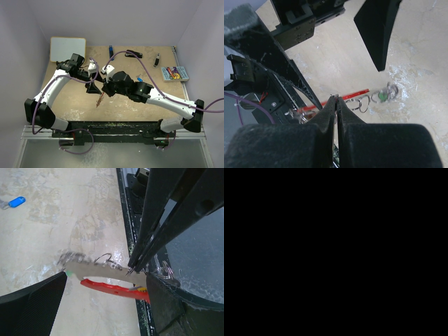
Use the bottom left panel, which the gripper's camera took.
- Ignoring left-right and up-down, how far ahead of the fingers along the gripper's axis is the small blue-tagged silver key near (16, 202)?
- 0.296 m in the pointing direction.
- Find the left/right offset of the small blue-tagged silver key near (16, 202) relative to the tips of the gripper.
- From here, 0.274 m left.
